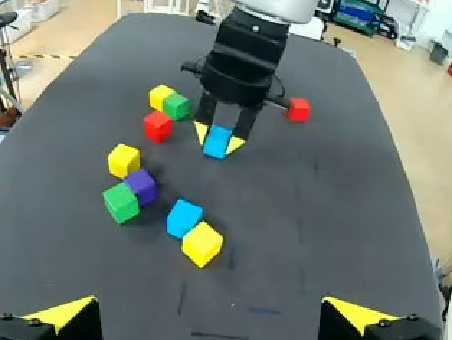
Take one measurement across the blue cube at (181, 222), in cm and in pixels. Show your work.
Physical span ≈ 4.1 cm
Endpoints: (175, 237), (191, 203)
Span in the image = sqrt((191 - 175)^2 + (237 - 203)^2) = 38 px
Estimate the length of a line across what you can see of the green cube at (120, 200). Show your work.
Physical span ≈ 3.9 cm
Endpoints: (112, 187), (130, 217)
Span in the image = sqrt((130 - 112)^2 + (217 - 187)^2) = 35 px
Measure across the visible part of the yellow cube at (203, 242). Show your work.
Physical span ≈ 3.9 cm
Endpoints: (189, 257), (215, 230)
Span in the image = sqrt((215 - 189)^2 + (257 - 230)^2) = 37 px
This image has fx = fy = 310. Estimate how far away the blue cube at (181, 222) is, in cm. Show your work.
Distance = focal length * physical span / span in the image = 310 * 4.1 / 38 = 33.4 cm
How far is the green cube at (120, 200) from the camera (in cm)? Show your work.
Distance = focal length * physical span / span in the image = 310 * 3.9 / 35 = 34.5 cm
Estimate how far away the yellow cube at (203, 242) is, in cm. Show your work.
Distance = focal length * physical span / span in the image = 310 * 3.9 / 37 = 32.7 cm
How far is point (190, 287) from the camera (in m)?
0.31
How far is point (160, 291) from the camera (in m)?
0.30
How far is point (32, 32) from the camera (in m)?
2.34
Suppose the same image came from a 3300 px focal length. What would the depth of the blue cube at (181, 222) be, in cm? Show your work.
Distance = focal length * physical span / span in the image = 3300 * 4.1 / 38 = 356.1 cm
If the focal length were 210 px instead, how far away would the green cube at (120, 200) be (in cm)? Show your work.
Distance = focal length * physical span / span in the image = 210 * 3.9 / 35 = 23.4 cm
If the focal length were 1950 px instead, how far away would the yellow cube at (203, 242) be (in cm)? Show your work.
Distance = focal length * physical span / span in the image = 1950 * 3.9 / 37 = 205.5 cm
